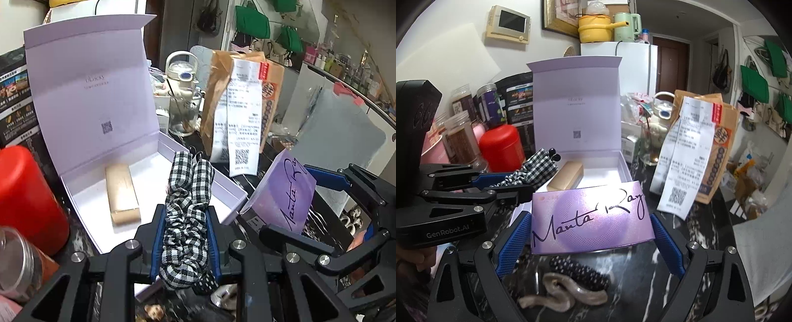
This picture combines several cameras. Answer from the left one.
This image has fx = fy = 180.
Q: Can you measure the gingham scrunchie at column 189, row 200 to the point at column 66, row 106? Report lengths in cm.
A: 24.7
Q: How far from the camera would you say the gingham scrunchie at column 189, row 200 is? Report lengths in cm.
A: 11.2
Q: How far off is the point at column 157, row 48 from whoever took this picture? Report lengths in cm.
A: 316.5
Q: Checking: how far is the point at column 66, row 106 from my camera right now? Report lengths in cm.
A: 21.5
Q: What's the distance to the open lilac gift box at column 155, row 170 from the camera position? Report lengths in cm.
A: 35.4
